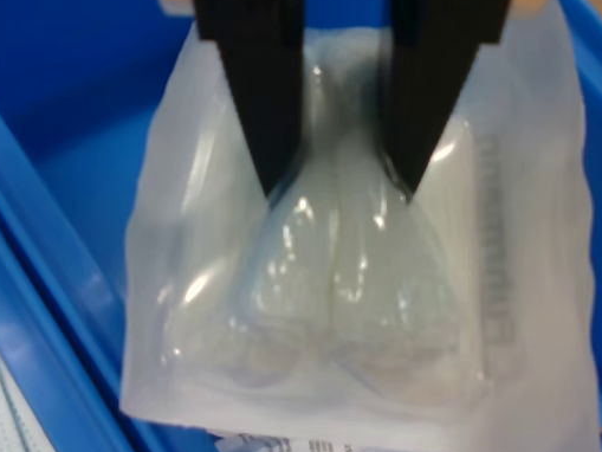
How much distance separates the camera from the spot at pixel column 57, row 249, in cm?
14.8 centimeters
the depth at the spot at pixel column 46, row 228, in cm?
14.9 centimeters
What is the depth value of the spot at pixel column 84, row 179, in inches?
11.3 inches
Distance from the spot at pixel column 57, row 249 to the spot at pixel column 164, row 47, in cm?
16.0 centimeters
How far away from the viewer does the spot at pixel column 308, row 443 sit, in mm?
216 millimeters
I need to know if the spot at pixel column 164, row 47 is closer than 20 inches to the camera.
yes
